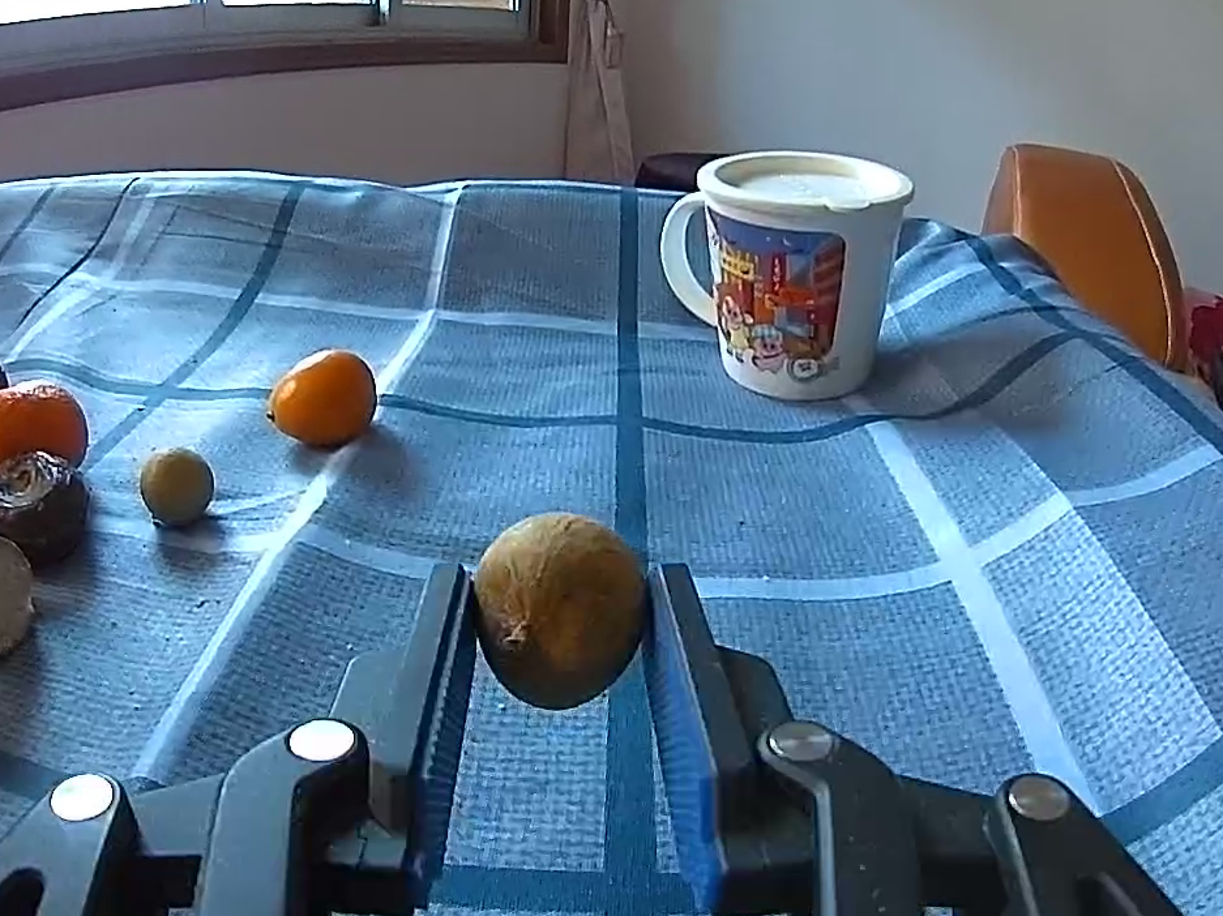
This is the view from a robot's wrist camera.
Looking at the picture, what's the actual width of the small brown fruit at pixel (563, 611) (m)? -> 0.023 meters.
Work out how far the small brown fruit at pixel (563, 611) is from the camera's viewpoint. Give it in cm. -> 10.5 centimeters.
